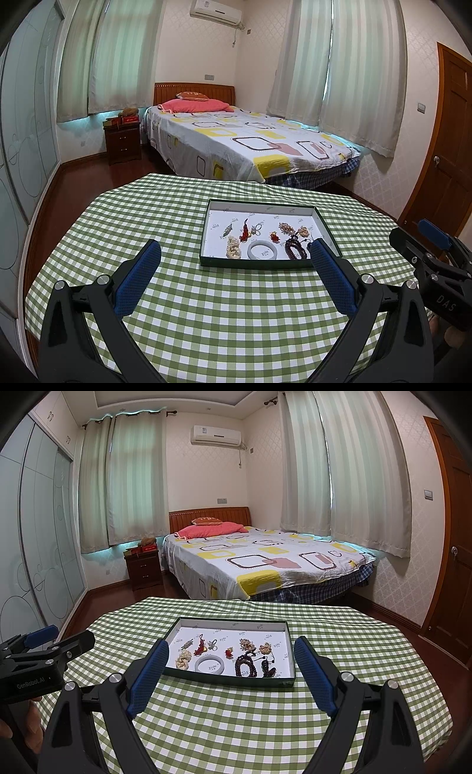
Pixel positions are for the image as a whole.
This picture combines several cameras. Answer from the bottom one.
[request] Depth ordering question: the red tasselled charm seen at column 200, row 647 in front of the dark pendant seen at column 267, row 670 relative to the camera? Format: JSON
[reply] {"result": false}
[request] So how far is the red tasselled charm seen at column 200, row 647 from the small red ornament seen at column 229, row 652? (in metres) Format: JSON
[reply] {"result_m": 0.079}
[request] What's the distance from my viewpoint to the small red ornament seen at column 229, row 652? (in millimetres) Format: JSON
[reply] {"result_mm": 436}
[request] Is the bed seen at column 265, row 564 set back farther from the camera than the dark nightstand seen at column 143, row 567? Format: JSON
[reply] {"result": false}
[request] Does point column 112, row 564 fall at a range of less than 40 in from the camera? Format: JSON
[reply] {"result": false}
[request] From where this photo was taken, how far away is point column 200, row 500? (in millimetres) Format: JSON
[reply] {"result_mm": 2511}
